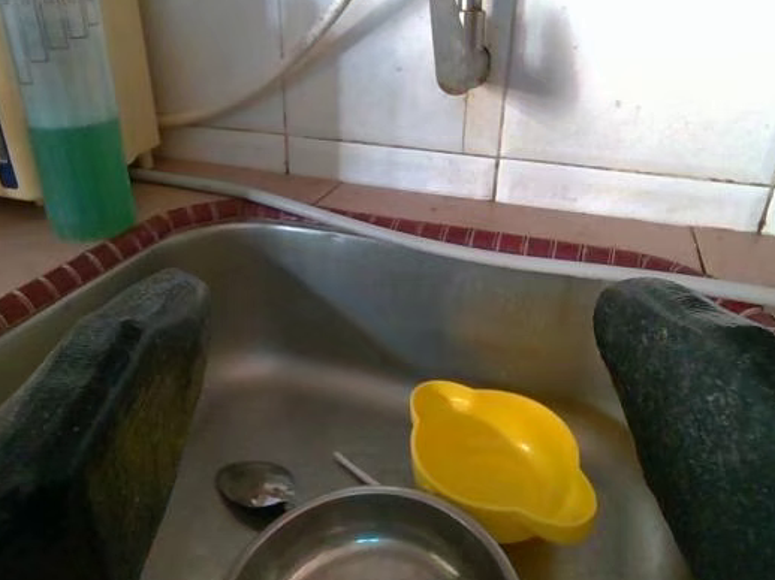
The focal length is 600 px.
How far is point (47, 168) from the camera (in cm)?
39.4
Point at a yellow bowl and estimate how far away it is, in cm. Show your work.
Position in the image: (495, 479)
Opposite edges: (412, 461), (581, 461)
Size in the image = 581 - 412 = 169 px
True size ~ 10.3 cm
Depth = focal length * true size / size in the image = 600 * 10.3 / 169 = 36.6 cm
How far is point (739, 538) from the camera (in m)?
0.066
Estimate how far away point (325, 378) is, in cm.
49.2
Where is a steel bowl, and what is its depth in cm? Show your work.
Position in the image: (371, 559)
Opposite edges: (240, 554), (504, 554)
Size in the image = 504 - 240 = 264 px
True size ~ 14.3 cm
Depth = focal length * true size / size in the image = 600 * 14.3 / 264 = 32.5 cm
